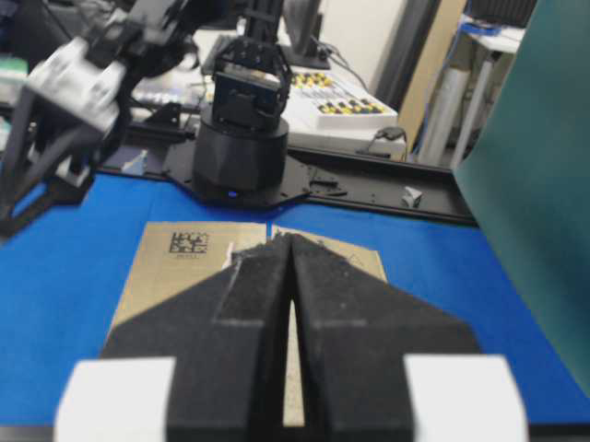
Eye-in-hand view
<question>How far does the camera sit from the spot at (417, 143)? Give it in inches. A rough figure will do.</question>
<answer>It's 123 inches away.</answer>
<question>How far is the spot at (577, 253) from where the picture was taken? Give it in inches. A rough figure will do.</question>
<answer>I'd estimate 26 inches.</answer>
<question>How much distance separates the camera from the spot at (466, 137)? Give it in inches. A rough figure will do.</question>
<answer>Its depth is about 107 inches.</answer>
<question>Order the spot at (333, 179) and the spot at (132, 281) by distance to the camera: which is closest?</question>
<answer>That's the spot at (132, 281).</answer>
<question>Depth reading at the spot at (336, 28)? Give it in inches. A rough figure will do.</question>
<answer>Approximately 118 inches.</answer>
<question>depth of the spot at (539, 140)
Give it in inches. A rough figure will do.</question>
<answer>Close to 30 inches.</answer>
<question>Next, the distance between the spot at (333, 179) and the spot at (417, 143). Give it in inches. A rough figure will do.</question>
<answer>The distance is about 90 inches.</answer>
